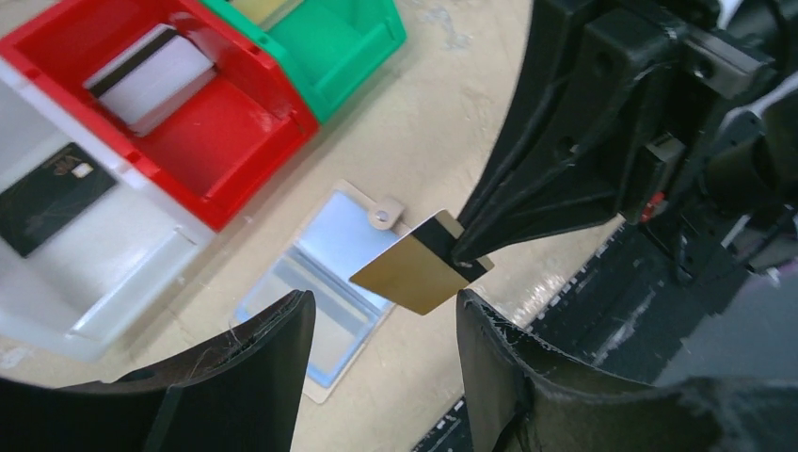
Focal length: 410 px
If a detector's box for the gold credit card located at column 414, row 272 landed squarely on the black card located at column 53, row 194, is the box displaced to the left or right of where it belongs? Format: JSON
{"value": "left"}

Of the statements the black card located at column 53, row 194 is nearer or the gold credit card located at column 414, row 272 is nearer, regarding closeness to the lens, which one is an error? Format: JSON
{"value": "the black card is nearer"}

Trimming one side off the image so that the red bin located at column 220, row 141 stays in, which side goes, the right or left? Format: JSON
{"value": "right"}

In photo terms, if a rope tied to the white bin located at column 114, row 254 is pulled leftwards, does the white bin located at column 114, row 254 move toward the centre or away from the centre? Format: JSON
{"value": "away from the centre"}

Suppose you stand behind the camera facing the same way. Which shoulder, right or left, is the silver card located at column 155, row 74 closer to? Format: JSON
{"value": "left"}

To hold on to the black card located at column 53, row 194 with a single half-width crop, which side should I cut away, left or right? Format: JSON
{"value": "right"}

